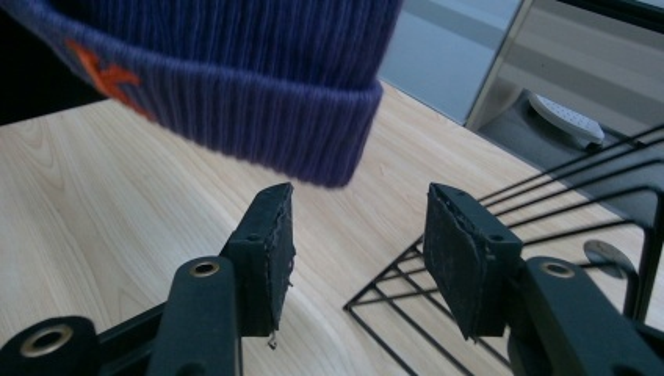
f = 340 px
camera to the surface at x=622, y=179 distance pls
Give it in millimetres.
That's 1481mm.

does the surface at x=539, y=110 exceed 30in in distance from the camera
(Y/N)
Y

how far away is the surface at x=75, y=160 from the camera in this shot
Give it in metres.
The depth is 0.367m.

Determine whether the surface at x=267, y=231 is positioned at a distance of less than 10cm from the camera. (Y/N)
Y

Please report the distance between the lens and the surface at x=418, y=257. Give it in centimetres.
32.5cm.

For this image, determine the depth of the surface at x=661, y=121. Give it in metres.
1.065m.

